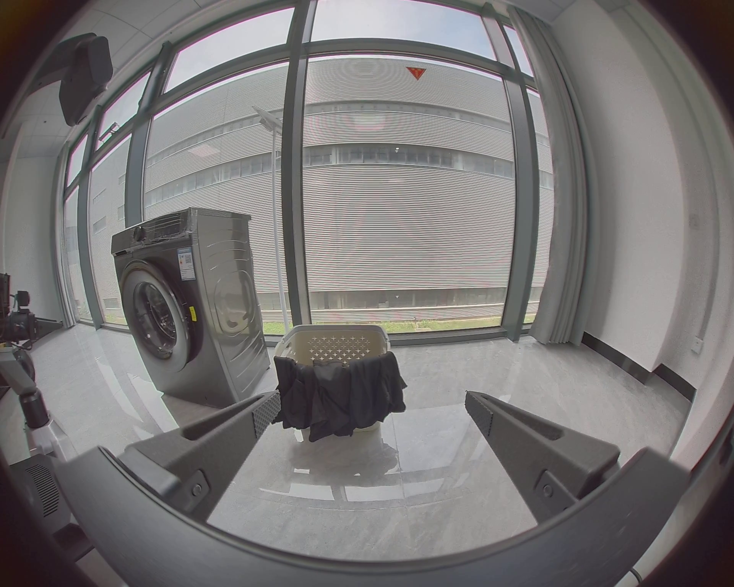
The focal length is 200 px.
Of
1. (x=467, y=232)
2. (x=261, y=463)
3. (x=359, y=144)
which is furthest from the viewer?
(x=467, y=232)

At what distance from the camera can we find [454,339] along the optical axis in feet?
4.21

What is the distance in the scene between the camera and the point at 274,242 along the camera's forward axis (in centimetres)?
112.1

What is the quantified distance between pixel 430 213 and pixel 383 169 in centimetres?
38.0

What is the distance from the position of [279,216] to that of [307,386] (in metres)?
0.97

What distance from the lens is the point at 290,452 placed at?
55.8 centimetres

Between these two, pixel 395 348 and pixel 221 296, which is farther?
pixel 395 348

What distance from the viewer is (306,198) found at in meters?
1.08

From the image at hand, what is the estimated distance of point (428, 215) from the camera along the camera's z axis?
1.13 meters

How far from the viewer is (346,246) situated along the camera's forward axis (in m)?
1.17

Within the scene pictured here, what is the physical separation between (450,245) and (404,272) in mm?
348

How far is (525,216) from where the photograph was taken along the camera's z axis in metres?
1.04

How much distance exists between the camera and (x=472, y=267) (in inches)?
48.40

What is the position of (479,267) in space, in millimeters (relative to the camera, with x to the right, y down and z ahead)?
(762, -178, 1232)

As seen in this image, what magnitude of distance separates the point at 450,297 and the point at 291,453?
1232mm

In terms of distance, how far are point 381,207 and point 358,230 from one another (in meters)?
0.19

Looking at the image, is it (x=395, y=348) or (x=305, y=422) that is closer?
(x=305, y=422)

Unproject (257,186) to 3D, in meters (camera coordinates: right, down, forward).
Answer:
(-0.676, -0.655, 1.028)

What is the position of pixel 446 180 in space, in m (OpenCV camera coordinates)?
(0.484, -0.694, 1.065)

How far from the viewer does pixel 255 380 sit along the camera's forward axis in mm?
858

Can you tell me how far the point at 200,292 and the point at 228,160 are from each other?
1.01 m

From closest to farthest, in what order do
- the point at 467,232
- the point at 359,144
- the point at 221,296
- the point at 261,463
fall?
1. the point at 261,463
2. the point at 221,296
3. the point at 359,144
4. the point at 467,232

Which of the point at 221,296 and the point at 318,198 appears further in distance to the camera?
the point at 318,198
